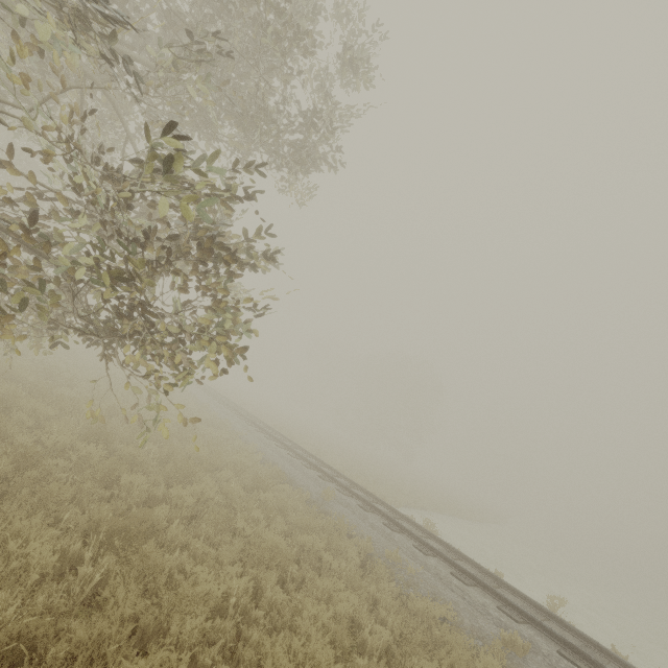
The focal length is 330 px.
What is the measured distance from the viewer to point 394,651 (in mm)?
5293

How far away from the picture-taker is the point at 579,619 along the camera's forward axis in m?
14.0

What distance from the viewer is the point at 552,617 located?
8.41 m

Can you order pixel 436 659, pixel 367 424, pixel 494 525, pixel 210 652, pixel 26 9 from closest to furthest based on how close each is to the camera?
pixel 26 9
pixel 210 652
pixel 436 659
pixel 494 525
pixel 367 424

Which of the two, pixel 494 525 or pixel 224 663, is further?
pixel 494 525

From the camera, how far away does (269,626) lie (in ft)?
15.1

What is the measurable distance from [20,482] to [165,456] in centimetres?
395

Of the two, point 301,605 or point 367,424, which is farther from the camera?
point 367,424

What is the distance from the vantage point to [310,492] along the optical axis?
11.4 m

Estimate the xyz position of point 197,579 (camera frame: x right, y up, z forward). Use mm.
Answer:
(-1905, -3438, 4672)

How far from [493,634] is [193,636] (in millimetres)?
5514

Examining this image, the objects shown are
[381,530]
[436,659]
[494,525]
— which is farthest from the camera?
[494,525]

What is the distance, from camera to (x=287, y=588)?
579 cm

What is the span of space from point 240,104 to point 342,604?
10048 millimetres

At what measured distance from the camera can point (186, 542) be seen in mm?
5977

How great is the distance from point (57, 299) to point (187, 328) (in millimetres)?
1548

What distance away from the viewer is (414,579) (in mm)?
7809

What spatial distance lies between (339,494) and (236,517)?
18.3 ft

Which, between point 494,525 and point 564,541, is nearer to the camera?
point 494,525

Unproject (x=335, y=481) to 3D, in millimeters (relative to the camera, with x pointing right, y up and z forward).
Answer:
(62, -5876, 13289)
